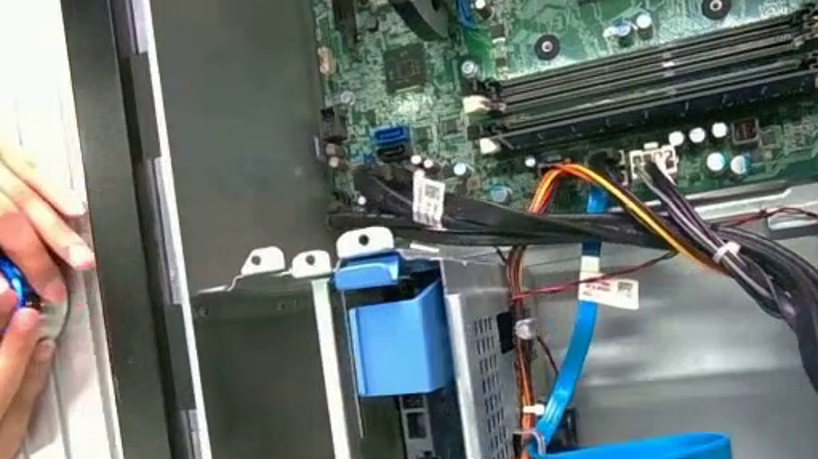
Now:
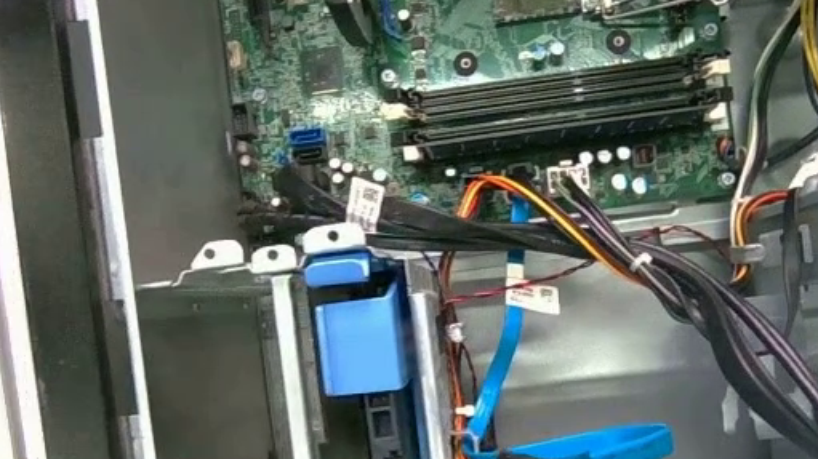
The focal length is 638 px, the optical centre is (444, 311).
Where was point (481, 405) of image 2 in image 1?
[552, 404]
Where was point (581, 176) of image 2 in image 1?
[667, 159]
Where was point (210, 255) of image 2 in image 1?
[256, 261]
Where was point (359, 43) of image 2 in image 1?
[435, 38]
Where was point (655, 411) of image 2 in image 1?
[764, 414]
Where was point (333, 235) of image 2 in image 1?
[364, 239]
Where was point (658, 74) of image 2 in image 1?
[762, 37]
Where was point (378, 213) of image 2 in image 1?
[442, 210]
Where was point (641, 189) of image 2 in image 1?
[740, 169]
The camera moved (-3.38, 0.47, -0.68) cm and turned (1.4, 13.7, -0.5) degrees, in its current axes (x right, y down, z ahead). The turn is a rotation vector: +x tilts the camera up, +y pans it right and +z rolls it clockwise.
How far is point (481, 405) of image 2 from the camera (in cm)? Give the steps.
In image 1: (552, 404)
Lens distortion: small
Corrected for the turn = (552, 404) rotated by (-1.4, -13.7, 0.5) degrees = (398, 419)
Disparity in x = 398 - 481 = -83 px
Pixels from centre = 398 - 444 = -46 px
Depth = (focal length * move right - pixels from centre * move ahead) / disparity = (638 * (-3.38) - (-46) * (-0.68)) / (-83) = (-2156.44 - 31.28) / (-83) = -2187.72 / (-83) = 26.4 cm
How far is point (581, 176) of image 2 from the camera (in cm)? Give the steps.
In image 1: (667, 159)
Lens distortion: small
Corrected for the turn = (667, 159) rotated by (-1.4, -13.7, 0.5) degrees = (507, 184)
Disparity in x = 507 - 581 = -74 px
Pixels from centre = 507 - 444 = 63 px
Depth = (focal length * move right - pixels from centre * move ahead) / disparity = (638 * (-3.38) - 63 * (-0.68)) / (-74) = (-2156.44 - (-42.84)) / (-74) = -2113.6 / (-74) = 28.6 cm
